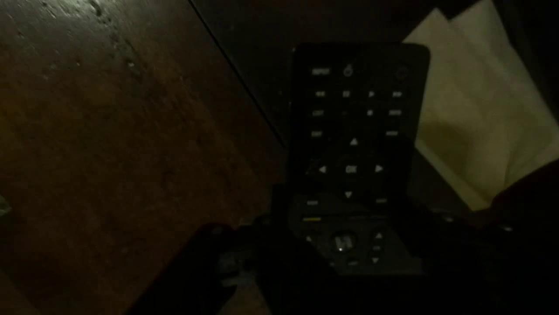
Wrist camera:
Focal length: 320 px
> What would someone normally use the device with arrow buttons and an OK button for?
It is normally used to control a television or set-top box from a distance.
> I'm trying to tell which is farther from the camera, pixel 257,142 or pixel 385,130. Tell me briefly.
Pixel 257,142, by depth.
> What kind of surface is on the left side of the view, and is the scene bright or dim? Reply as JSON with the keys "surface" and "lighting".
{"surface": "dark brown wood", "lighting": "dim"}
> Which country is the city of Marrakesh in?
Morocco
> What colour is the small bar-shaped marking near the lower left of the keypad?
The small bar-shaped marking is yellow.
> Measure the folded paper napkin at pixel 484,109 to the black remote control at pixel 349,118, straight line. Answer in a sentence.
I get 19.7 centimetres.
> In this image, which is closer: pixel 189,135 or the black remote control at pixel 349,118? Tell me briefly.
Going with the black remote control at pixel 349,118.
